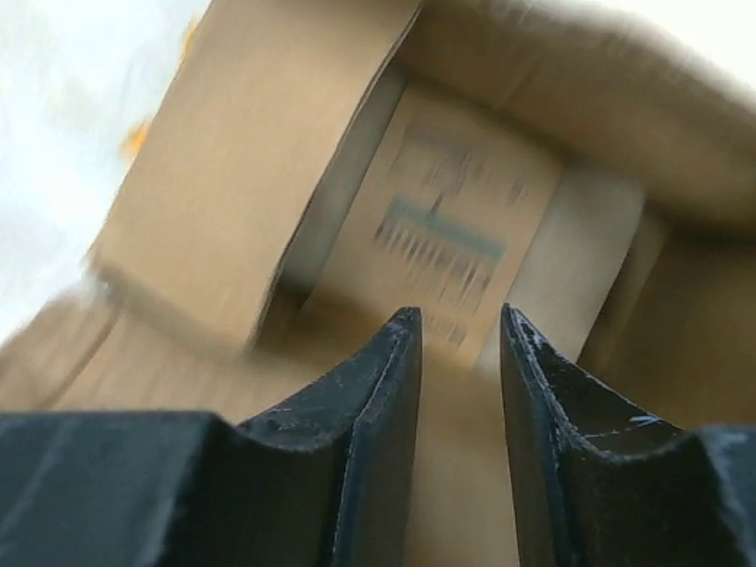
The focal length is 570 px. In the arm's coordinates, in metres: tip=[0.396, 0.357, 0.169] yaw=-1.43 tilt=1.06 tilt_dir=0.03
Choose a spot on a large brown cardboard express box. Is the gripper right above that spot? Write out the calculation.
Large brown cardboard express box: pixel (251, 271)
Going straight down, the gripper lands at: (402, 335)
Gap right in the picture ≈ -0.052 m
Gap up in the picture ≈ 0.010 m
Picture right, in the arm's axes = (cos(yaw), sin(yaw)) = (cos(-1.43), sin(-1.43)) = (0.140, -0.990)
Picture up, in the arm's axes = (-sin(yaw), cos(yaw)) = (0.990, 0.140)
Move = gap right · picture right + gap up · picture up = -0.052 · (0.140, -0.990) + 0.010 · (0.990, 0.140) = (0.003, 0.053) m
Target = tip + move = (0.396, 0.357) + (0.003, 0.053) = (0.399, 0.410) m
Length of the move = √(0.003² + 0.053²) = 0.053 m
Lined up (within 0.02 m)? 0.053 ≥ 0.02, so no
